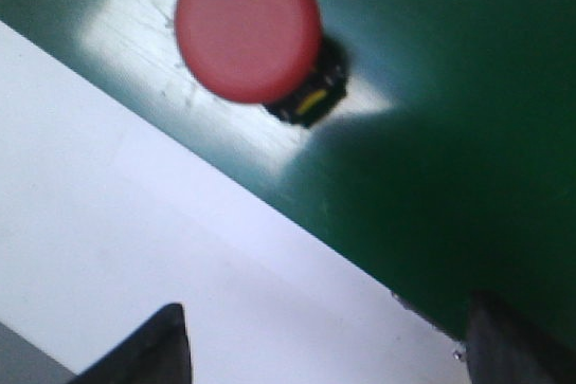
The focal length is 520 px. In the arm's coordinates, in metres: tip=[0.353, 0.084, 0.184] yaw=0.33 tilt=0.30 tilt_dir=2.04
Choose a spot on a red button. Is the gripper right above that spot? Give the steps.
Red button: at (247, 12)
Where the gripper would land: (343, 259)
Gap right in the picture: about -0.017 m
Gap up in the picture: about 0.073 m
Picture right, in the arm's axes = (cos(yaw), sin(yaw)) = (cos(0.33), sin(0.33)) = (0.946, 0.324)
Picture up, in the arm's axes = (-sin(yaw), cos(yaw)) = (-0.324, 0.946)
Move = gap right * picture right + gap up * picture up = -0.017 * (0.946, 0.324) + 0.073 * (-0.324, 0.946) = (-0.040, 0.064) m
New position = tip + move = (0.353, 0.084) + (-0.040, 0.064) = (0.313, 0.148) m
Distance to move = sqrt((-0.040)^2 + 0.064^2) = 0.075 m
Lined up (within 0.02 m)? 0.075 >= 0.02, so no
